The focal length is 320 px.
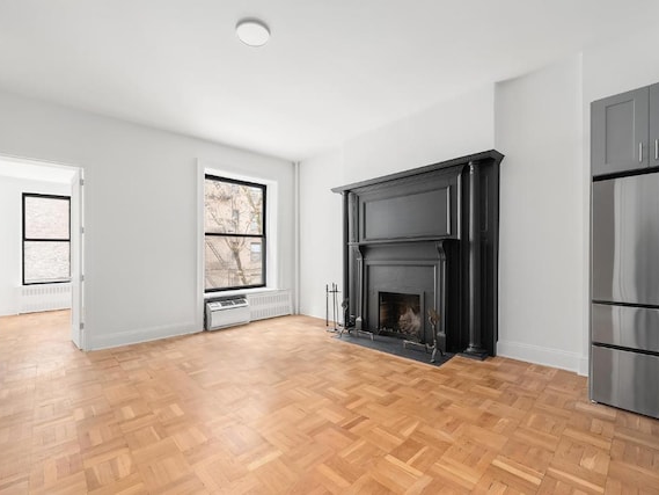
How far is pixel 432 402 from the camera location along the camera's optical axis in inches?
98.0

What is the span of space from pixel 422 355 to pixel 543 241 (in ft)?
5.53

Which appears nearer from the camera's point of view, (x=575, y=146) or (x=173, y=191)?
(x=575, y=146)

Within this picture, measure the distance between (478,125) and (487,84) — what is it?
416mm

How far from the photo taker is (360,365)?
331 cm

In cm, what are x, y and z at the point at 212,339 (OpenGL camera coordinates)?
(-159, -124, -437)

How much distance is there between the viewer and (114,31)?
8.29ft

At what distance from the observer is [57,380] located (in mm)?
2913

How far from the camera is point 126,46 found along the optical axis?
2.71 metres

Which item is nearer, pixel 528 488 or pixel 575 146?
pixel 528 488

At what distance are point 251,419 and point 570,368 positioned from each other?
293cm

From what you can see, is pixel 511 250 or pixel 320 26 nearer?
pixel 320 26

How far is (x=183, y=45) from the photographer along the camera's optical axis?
2.71m

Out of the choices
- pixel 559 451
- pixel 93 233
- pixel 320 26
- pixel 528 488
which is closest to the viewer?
pixel 528 488

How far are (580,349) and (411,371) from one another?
156 centimetres

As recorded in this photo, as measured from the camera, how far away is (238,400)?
100 inches

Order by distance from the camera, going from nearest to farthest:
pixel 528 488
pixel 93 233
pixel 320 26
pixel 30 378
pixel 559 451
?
pixel 528 488, pixel 559 451, pixel 320 26, pixel 30 378, pixel 93 233

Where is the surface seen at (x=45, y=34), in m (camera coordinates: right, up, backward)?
(-2.27, 1.70, -2.54)

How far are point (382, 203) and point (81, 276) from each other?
12.7 ft

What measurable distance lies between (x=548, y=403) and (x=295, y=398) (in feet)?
6.26

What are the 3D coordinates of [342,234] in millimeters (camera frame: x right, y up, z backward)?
(192, 199, -5072)

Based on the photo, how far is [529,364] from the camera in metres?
3.26

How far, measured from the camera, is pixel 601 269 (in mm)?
2457
